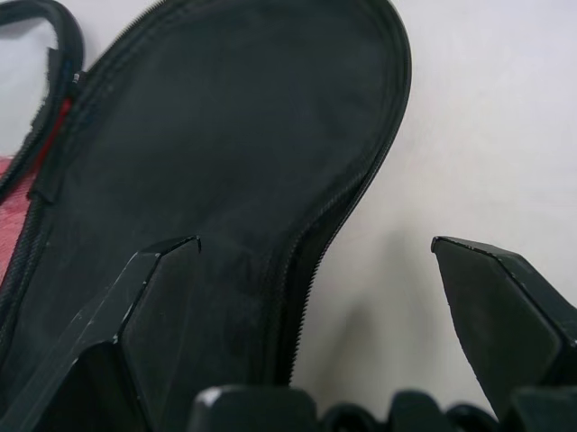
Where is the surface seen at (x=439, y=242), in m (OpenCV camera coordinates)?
(0.043, 0.007, 0.100)

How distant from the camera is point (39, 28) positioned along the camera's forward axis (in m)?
0.242

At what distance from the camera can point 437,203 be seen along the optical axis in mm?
131

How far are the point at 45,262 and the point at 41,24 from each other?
0.182m

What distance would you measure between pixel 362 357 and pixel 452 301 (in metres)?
0.039

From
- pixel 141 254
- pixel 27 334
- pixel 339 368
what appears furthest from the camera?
pixel 27 334

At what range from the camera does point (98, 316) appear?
0.061 meters

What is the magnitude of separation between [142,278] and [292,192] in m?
0.072

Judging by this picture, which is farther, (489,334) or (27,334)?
(27,334)

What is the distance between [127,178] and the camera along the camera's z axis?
164mm

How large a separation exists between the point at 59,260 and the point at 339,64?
154 mm

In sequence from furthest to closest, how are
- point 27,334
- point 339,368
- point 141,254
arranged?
point 27,334, point 339,368, point 141,254

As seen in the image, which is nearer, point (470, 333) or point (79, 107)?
point (470, 333)

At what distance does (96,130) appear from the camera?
0.598 feet

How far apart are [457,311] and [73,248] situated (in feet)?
0.526

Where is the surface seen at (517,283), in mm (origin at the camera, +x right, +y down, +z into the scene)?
(45, 13, 69)

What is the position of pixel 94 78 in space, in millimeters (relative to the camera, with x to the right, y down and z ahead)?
(-106, -76, 191)

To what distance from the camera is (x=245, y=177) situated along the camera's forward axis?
142mm

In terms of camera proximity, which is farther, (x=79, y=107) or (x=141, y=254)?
(x=79, y=107)

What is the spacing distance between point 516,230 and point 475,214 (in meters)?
0.014

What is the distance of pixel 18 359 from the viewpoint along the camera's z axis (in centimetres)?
15.2

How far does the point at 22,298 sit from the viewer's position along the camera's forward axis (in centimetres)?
16.2

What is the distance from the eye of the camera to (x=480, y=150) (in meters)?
0.139
